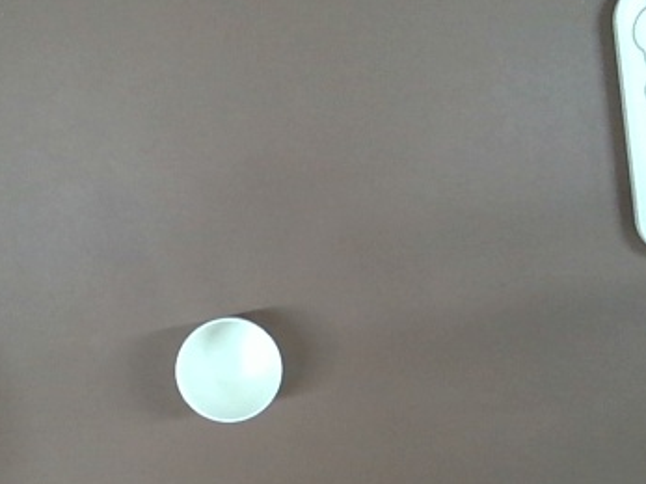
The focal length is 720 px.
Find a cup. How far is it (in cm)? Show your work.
Pixel: (229, 362)
Edge pixels: (175, 369), (282, 369)
Apparent size = 282 − 175 = 107 px
Real size ≈ 8.0 cm
Distance from the camera = focal length × real size ÷ apparent size = 720 × 8.0 ÷ 107 = 53.8 cm
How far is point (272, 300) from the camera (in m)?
0.601
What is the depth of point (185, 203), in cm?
59.3
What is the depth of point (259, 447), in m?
0.616
